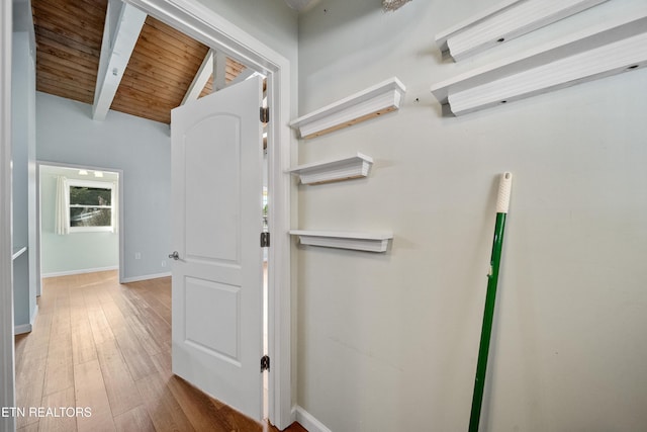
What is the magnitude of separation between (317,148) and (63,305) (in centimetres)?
422

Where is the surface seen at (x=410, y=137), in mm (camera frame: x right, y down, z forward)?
(351, -317, 992)

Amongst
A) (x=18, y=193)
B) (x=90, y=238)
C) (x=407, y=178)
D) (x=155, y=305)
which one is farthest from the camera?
(x=90, y=238)

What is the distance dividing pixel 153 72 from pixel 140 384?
4.14m

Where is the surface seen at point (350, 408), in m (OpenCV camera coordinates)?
(0.13, 0.94, 1.21)

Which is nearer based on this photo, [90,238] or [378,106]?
[378,106]

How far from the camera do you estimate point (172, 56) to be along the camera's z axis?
3539 mm

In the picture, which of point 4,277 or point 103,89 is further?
point 103,89

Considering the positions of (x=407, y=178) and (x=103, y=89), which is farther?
(x=103, y=89)

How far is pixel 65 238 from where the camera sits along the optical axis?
498cm

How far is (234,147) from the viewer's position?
147 centimetres

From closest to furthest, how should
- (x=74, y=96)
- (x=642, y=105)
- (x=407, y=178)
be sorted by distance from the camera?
(x=642, y=105) → (x=407, y=178) → (x=74, y=96)

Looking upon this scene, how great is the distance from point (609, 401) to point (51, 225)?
7497 millimetres

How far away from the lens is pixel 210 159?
1578mm

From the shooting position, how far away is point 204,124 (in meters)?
1.61

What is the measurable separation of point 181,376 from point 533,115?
2458 millimetres

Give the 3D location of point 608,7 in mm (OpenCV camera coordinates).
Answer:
(733, -537, 636)

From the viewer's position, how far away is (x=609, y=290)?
644 millimetres

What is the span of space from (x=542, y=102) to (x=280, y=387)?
5.53 feet

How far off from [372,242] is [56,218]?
22.2 feet

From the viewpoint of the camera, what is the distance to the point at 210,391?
1.63 metres

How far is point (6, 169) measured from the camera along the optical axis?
2.19 feet

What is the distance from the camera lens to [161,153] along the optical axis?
4.83 m
